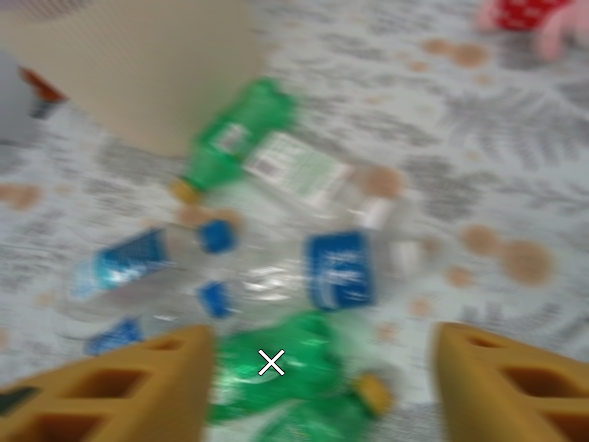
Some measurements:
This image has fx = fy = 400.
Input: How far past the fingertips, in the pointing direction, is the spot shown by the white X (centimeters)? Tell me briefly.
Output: Roughly 13 centimetres.
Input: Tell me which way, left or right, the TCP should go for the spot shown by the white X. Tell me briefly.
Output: left
